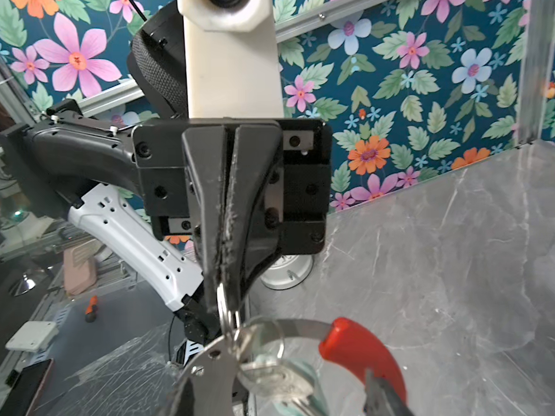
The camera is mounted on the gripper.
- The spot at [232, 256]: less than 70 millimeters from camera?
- No.
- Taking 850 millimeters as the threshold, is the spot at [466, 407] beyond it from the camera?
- No.
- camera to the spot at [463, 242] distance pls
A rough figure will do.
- Depth: 572 millimeters.
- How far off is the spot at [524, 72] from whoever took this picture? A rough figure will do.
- 705 millimeters or so.
